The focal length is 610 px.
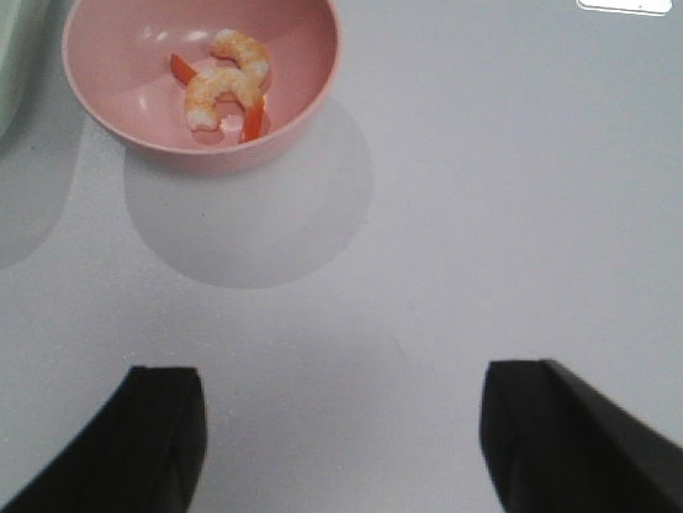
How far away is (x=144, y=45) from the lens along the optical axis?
33.2cm

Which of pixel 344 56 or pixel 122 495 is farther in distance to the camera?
pixel 344 56

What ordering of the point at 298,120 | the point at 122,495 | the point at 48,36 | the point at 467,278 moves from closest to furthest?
the point at 122,495, the point at 298,120, the point at 467,278, the point at 48,36

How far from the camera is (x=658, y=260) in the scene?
33.5cm

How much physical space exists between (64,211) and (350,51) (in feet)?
0.627

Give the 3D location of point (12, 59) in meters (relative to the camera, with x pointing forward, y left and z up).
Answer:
(0.291, 0.158, 0.095)

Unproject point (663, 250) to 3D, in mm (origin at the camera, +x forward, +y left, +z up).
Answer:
(338, -176, 3)

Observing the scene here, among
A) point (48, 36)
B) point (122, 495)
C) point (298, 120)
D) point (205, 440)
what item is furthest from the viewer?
point (48, 36)

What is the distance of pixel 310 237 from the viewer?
0.326m

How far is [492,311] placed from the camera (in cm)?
31.7

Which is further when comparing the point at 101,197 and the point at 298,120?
the point at 101,197

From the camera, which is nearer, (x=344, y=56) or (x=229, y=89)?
(x=229, y=89)

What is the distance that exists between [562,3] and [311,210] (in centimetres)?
22.6

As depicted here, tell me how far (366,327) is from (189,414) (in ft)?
0.706

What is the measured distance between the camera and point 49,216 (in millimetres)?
319

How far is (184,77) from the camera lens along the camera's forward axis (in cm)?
33.8

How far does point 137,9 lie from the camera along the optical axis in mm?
323

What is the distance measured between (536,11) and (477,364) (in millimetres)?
239

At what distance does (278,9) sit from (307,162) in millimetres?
86

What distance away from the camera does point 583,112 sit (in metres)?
0.370

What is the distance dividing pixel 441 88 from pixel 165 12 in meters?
0.165

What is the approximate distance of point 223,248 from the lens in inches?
12.59

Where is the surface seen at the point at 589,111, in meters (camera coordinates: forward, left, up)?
(0.370, -0.150, 0.088)
